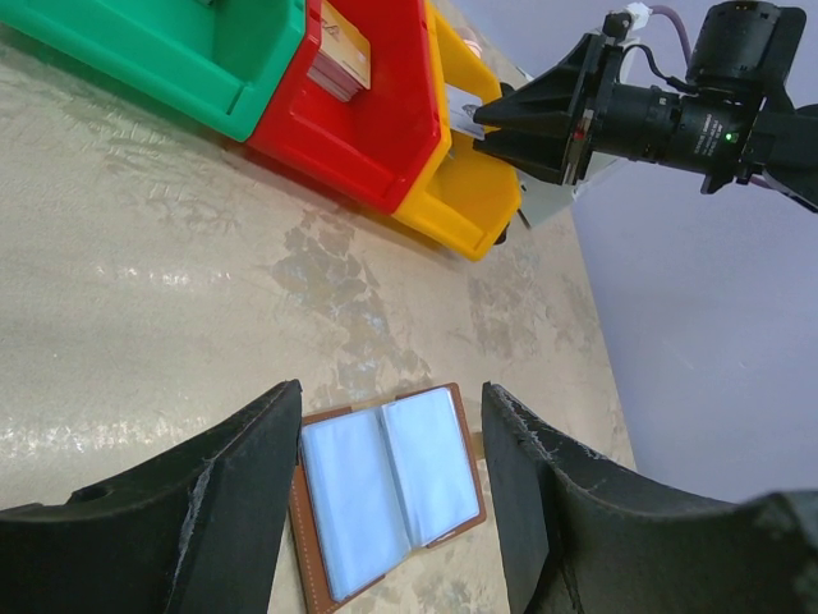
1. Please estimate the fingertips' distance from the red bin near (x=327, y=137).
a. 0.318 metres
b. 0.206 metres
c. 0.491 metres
b
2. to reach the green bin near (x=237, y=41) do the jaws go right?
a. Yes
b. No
b
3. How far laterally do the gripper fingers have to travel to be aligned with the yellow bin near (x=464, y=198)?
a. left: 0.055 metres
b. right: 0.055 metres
b
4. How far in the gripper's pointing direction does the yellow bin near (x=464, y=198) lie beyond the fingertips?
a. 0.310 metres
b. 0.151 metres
a
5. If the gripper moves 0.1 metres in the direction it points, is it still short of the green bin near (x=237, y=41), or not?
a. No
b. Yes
b
